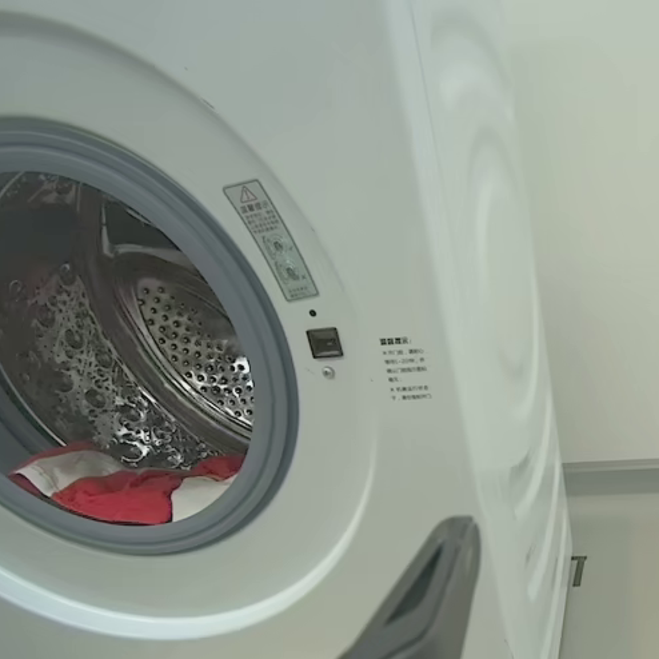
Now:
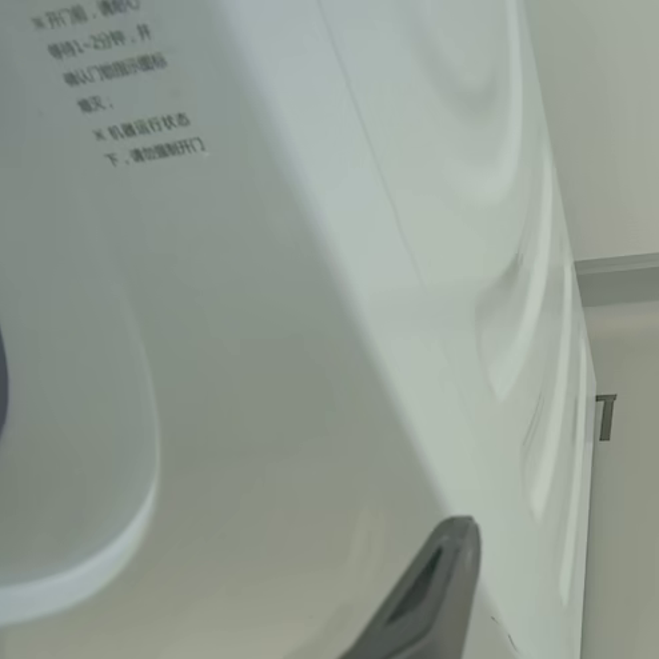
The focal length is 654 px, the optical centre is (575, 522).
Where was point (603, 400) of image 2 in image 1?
[577, 559]
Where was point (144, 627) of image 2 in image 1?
[292, 644]
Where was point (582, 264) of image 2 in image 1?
[567, 465]
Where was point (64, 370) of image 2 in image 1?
[313, 484]
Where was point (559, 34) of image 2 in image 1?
[562, 323]
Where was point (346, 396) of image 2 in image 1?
[458, 503]
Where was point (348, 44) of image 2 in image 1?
[478, 360]
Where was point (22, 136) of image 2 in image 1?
[345, 385]
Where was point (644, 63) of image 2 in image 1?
[616, 343]
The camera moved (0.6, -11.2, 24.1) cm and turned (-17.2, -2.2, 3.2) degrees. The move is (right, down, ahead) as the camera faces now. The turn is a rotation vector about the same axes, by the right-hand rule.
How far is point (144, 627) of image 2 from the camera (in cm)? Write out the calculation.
In image 1: (292, 644)
Lens distortion: small
Without the rotation = (292, 644) rotated by (17.2, 2.2, -3.2) degrees = (327, 460)
Parallax in x = 327 - 144 = 183 px
Pixels from centre = 327 - 575 = -248 px
Depth = (focal length * move right - pixels from centre * move ahead) / parallax = (654 * 0.6 - (-248) * 24.1) / 183 = (392.4 - (-5976.8)) / 183 = 6369.2 / 183 = 34.8 cm
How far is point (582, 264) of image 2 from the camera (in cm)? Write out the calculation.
In image 1: (567, 465)
Lens distortion: small
Without the rotation = (567, 465) rotated by (17.2, 2.2, -3.2) degrees = (583, 255)
Parallax in y = 255 - 264 = -9 px, too small to triangulate
Depth by eye ~ 84.5 cm
